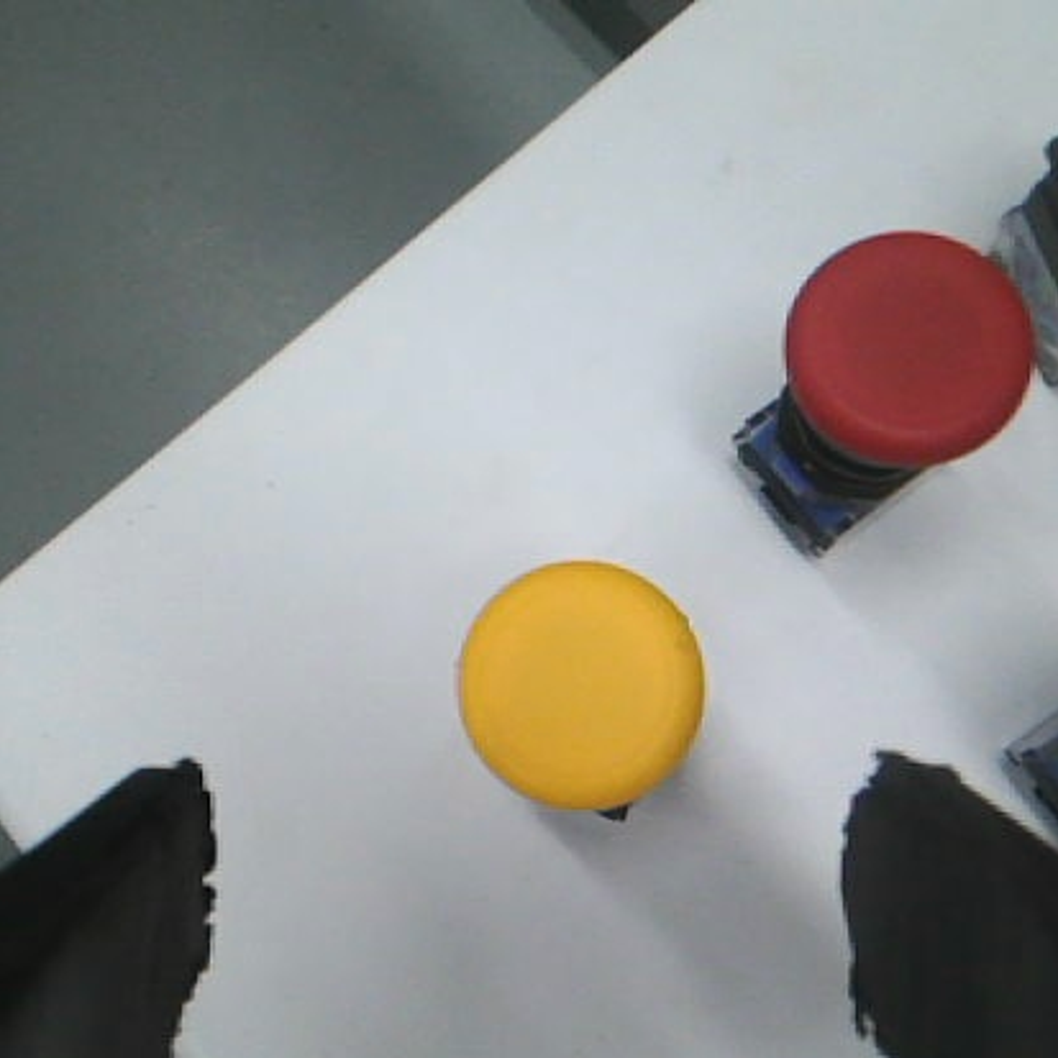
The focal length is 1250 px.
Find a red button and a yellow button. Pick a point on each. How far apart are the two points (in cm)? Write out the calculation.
Red button: pixel (908, 331), depth ≈ 19.8 cm
Yellow button: pixel (585, 685), depth ≈ 19.2 cm
Difference across the image ≈ 7.5 cm
Depth difference = 19.8 − 19.2 = 0.6 cm
Straight-line distance = √(difference across the image² + depth difference²) = √(7.5² + 0.6²) = 7.5 cm
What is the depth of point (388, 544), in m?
0.275
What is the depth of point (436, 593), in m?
0.272
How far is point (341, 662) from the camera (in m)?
0.271
